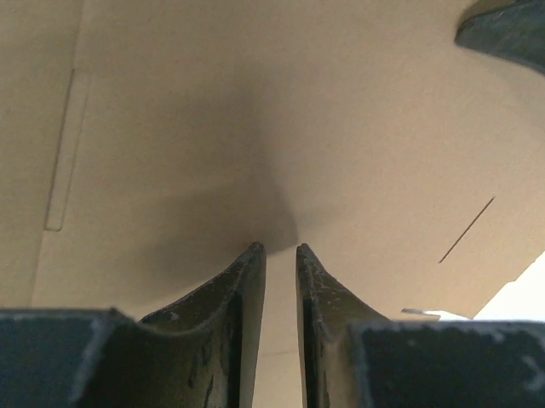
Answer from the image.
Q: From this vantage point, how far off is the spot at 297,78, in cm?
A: Maybe 12.1 centimeters.
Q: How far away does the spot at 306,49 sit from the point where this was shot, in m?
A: 0.117 meters.
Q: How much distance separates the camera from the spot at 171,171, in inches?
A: That's 4.8 inches.
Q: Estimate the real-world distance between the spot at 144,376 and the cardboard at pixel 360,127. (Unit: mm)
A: 120 millimeters
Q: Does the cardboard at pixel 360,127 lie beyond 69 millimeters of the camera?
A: Yes.
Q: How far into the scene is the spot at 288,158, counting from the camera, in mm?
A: Looks like 136 millimeters.
